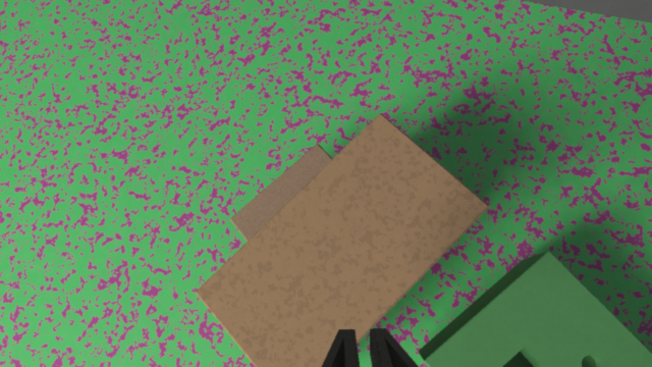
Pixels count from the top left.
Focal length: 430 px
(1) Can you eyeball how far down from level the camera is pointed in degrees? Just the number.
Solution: 72
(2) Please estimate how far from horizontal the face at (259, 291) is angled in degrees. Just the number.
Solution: 0
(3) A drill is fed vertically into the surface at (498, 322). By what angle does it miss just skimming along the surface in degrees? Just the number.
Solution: 90
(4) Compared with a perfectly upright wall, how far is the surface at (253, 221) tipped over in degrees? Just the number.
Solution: 90
